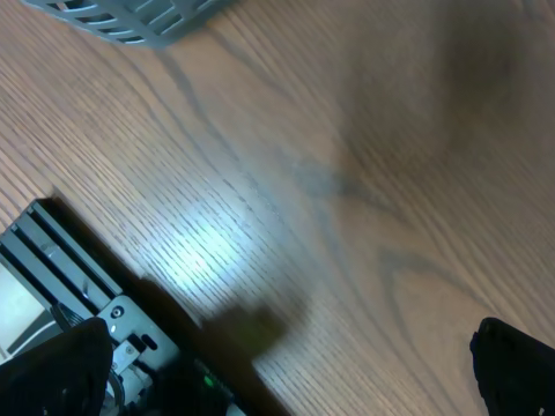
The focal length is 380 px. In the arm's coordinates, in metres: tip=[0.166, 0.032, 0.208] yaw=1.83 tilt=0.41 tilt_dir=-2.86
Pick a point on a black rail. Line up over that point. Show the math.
Black rail: pixel (90, 302)
Spot straight below the gripper: (290, 235)
Error right in the picture ~ -0.166 m
Error up in the picture ~ -0.055 m
Picture right, in the arm's axes = (cos(yaw), sin(yaw)) = (cos(1.83), sin(1.83)) = (-0.256, 0.967)
Picture up, in the arm's axes = (-sin(yaw), cos(yaw)) = (-0.967, -0.256)
Move = error right * picture right + error up * picture up = -0.166 * (-0.256, 0.967) + (-0.055) * (-0.967, -0.256) = (0.096, -0.146) m
Target = tip + move = (0.166, 0.032) + (0.096, -0.146) = (0.262, -0.114) m
Distance to move = sqrt(0.096**2 + (-0.146)**2) = 0.175 m
Lined up before moving (within 0.02 m)? 0.175 >= 0.02, so no
